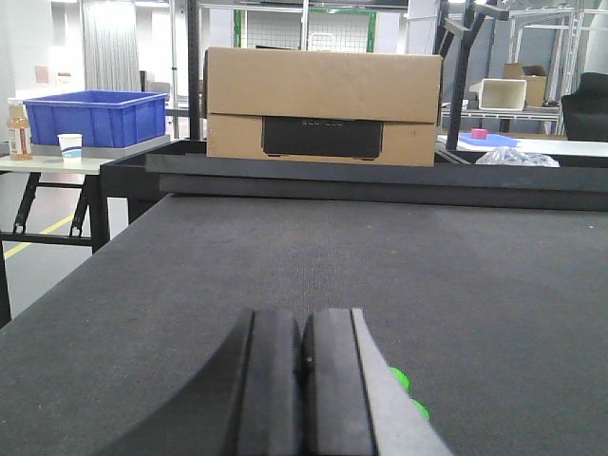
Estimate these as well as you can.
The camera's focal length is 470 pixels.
Which lies at the greater depth: the belt located at (380, 257) or the paper cup located at (69, 144)? Reply in plain English. -> The paper cup, by depth.
Depth to the blue bin located at (93, 116), please. Reply in plain English. -> The camera is 1455 mm from the blue bin located at (93, 116).
Which sits closer to the camera, the surface at (246, 338) or the cardboard box located at (323, 105), in this frame? Reply in plain English. -> The surface at (246, 338) is the nearer one.
Which one is more distant from the lens: the surface at (445, 355) or the surface at (492, 274)? Reply in plain English. -> Looks like the surface at (492, 274).
Work out how far the surface at (581, 185) is from the camera's viewpoint. Reply in plain English. -> Roughly 919 mm.
How much more depth does the surface at (80, 98) have than the surface at (247, 330)? Reply in plain English. -> The surface at (80, 98) is farther by 1631 mm.
I'd like to know the distance between the cardboard box located at (323, 105) and the blue bin located at (93, 116). Reply in plain English. -> Straight line: 869 mm.
Please report the distance between the lens and the surface at (408, 310). Reply in plain English. -> I'd estimate 511 mm.
